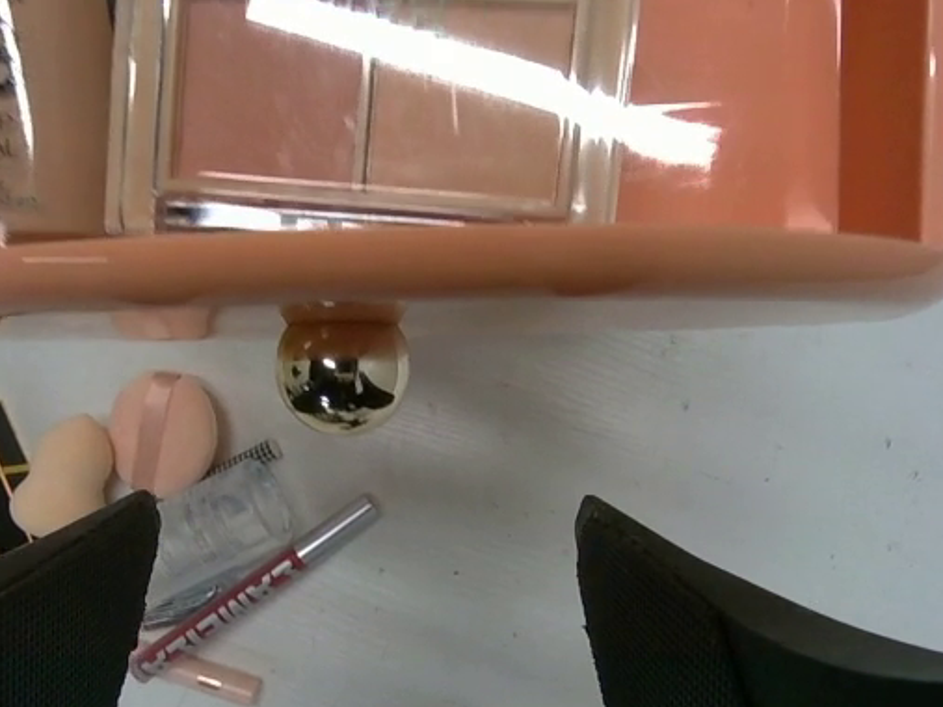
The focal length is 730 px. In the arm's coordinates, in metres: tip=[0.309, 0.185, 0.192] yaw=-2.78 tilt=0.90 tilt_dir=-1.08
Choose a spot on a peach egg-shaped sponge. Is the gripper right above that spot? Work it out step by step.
Peach egg-shaped sponge: pixel (164, 419)
Going straight down, the gripper lands at: (443, 470)
Error right in the image ≈ -0.123 m
Error up in the image ≈ 0.022 m
Image right, in the arm's axes = (cos(yaw), sin(yaw)) = (cos(-2.78), sin(-2.78)) = (-0.935, -0.354)
Image up, in the arm's axes = (-sin(yaw), cos(yaw)) = (0.354, -0.935)
Move = error right * image right + error up * image up = -0.123 * (-0.935, -0.354) + 0.022 * (0.354, -0.935) = (0.123, 0.023) m
Goal = tip + move = (0.309, 0.185) + (0.123, 0.023) = (0.432, 0.208) m
Length of the move = sqrt(0.123^2 + 0.023^2) = 0.125 m
Lined up (within 0.02 m)? 0.125 >= 0.02, so no
